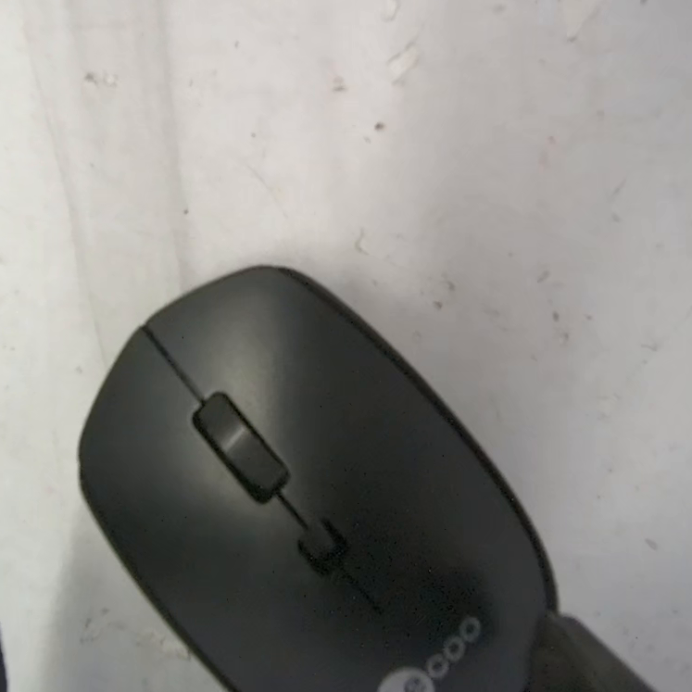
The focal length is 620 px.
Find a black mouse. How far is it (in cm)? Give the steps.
Location: (310, 516)
Edges: (187, 643), (451, 413)
Span in pixels = √((451 − 187)² + (643 − 413)²) = 350 px
Physical span ≈ 5.7 cm
Distance = focal length × physical span / span in pixels = 620 × 5.7 / 350 = 10.1 cm
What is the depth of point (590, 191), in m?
0.126
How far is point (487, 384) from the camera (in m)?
0.129
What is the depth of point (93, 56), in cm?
10.8
